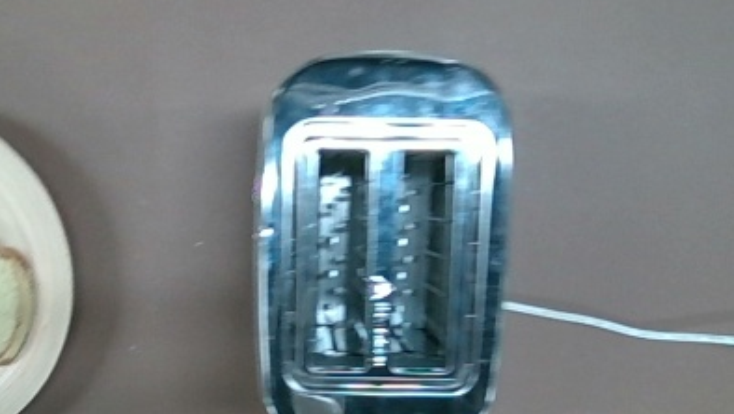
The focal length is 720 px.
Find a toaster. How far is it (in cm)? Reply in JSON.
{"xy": [386, 275], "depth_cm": 45.5}
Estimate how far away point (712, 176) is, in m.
0.615
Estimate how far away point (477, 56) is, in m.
0.601
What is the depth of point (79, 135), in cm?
61.5
